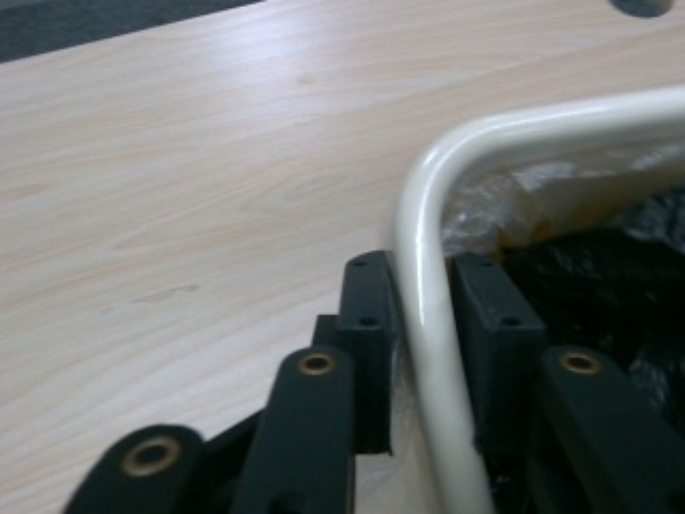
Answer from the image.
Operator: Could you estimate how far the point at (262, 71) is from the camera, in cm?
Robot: It's 31.6 cm away.
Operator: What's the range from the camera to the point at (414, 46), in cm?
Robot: It's 31.7 cm away.
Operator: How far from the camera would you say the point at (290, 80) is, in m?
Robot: Estimated at 0.312 m.
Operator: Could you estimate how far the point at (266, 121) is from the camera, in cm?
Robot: Its depth is about 29.9 cm.
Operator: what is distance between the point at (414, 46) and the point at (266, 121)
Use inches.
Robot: Straight line: 4.6 in.
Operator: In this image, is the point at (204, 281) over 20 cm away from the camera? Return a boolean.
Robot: true
